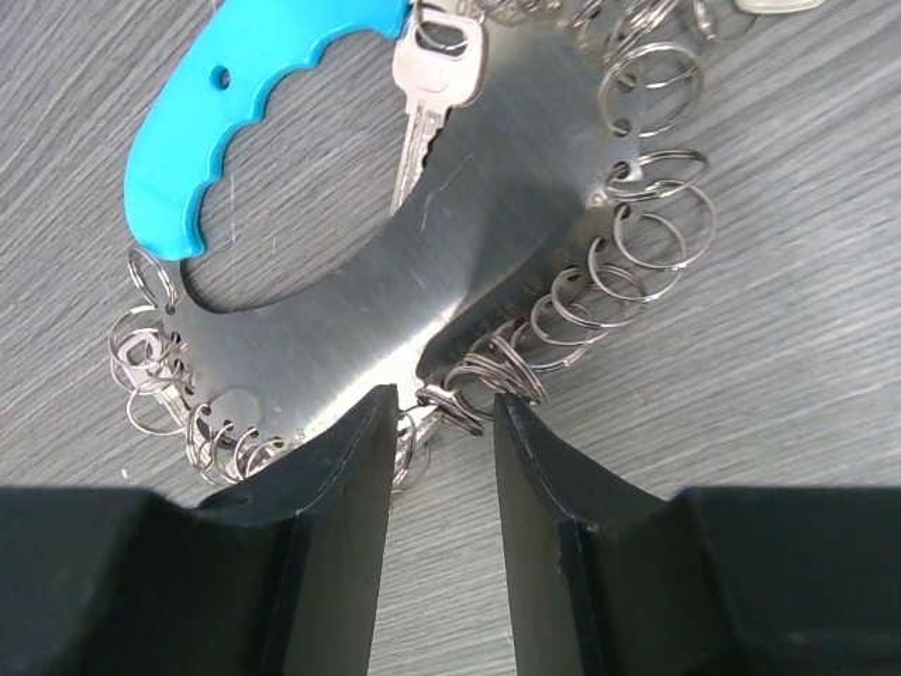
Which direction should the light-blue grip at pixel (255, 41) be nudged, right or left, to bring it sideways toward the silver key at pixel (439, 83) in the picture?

right

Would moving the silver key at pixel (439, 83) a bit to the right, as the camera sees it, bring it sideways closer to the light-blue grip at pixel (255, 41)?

no

